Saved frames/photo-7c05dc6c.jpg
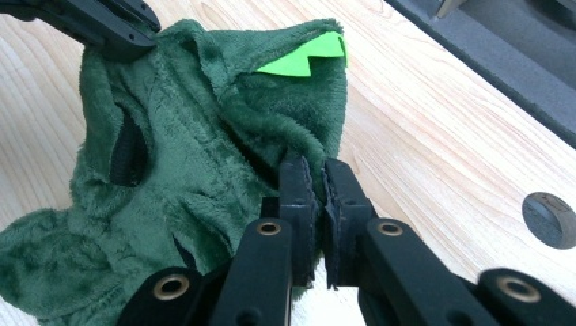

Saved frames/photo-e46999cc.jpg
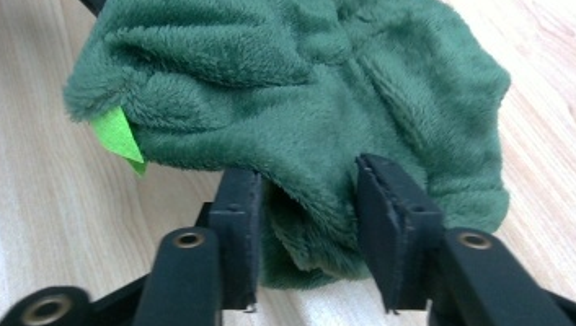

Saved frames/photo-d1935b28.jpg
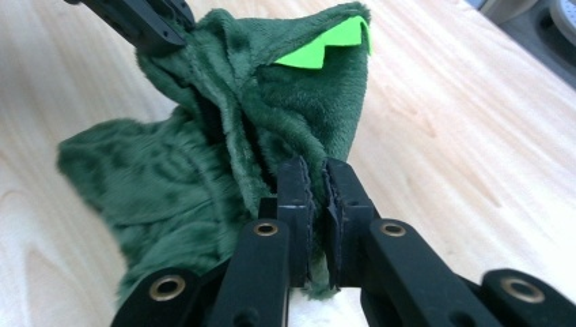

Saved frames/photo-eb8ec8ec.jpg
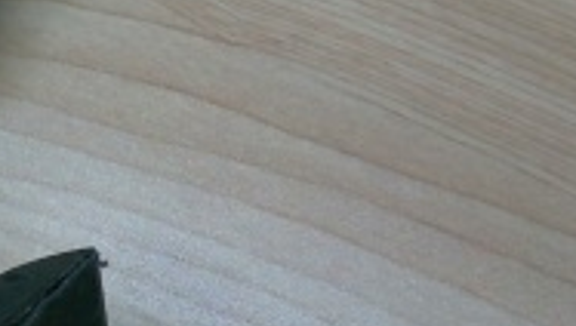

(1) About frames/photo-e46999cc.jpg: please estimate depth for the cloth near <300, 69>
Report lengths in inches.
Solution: 4.1 inches
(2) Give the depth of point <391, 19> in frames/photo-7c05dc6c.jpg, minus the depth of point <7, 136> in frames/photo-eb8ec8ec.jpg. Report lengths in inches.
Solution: 8.7 inches
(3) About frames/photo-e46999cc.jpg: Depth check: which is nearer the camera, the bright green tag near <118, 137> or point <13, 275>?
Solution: the bright green tag near <118, 137>
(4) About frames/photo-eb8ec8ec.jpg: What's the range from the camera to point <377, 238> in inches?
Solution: 4.1 inches
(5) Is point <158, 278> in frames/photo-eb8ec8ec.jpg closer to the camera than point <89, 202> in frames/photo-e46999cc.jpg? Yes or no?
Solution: yes
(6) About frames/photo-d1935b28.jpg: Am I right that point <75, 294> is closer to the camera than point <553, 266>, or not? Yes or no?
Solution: yes
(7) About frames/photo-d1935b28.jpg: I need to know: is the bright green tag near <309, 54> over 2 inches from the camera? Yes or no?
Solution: yes
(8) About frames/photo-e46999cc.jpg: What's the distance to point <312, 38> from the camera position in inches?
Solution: 5.0 inches
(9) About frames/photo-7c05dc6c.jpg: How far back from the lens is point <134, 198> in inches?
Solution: 6.3 inches
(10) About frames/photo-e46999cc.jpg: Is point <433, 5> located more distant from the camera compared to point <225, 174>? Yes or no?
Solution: yes
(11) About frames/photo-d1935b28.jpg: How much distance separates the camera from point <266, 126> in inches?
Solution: 4.8 inches
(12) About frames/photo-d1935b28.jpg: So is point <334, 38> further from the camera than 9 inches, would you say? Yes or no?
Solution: no
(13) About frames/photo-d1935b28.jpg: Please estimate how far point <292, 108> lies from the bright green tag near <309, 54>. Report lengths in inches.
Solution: 0.9 inches
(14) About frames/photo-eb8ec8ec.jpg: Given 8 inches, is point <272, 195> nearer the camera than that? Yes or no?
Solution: yes
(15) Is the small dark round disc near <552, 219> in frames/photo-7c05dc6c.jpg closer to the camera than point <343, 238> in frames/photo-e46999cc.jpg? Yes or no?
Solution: no
